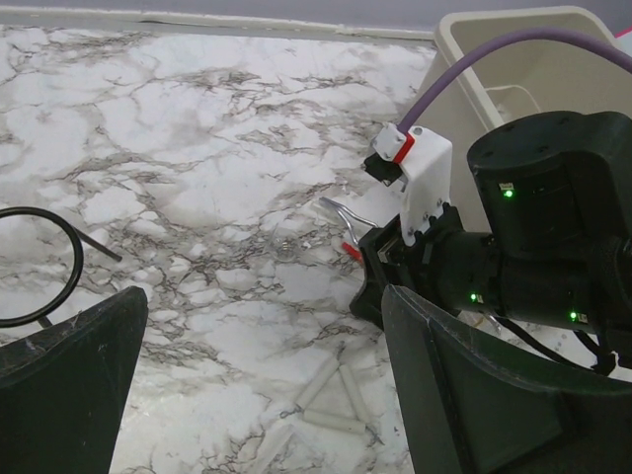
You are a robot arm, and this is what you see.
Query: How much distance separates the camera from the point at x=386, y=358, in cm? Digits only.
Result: 41.9
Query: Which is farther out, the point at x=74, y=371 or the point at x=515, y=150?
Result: point at x=515, y=150
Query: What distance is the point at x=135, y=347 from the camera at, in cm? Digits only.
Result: 13.3
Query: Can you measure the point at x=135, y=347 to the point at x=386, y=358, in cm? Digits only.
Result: 32.3
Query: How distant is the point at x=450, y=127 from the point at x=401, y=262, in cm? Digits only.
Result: 21.6
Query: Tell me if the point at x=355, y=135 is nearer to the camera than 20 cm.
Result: Nope.
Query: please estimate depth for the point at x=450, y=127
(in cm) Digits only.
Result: 45.1
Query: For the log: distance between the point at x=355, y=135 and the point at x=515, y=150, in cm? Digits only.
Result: 32.5
